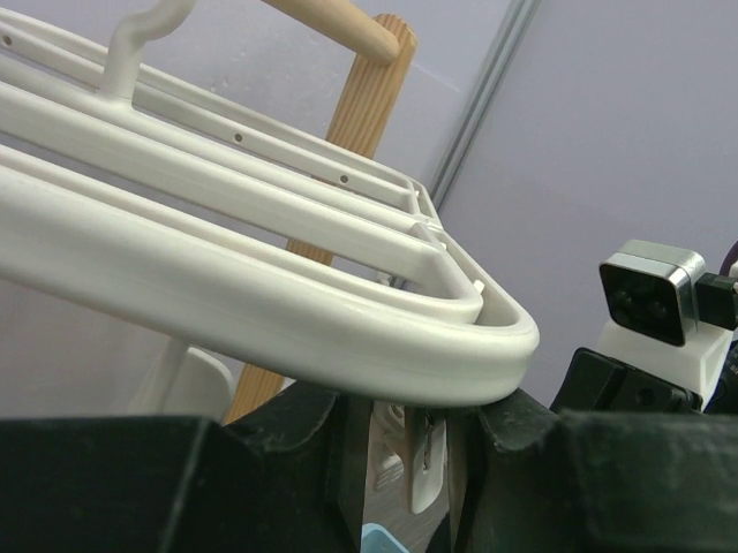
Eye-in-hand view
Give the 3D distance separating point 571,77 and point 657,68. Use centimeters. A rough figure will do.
13
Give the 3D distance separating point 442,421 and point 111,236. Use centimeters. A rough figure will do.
9
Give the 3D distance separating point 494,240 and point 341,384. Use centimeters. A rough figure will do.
78
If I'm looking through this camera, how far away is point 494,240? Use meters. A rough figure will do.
0.84
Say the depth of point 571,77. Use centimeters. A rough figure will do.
76
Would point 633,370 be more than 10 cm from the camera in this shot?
Yes.
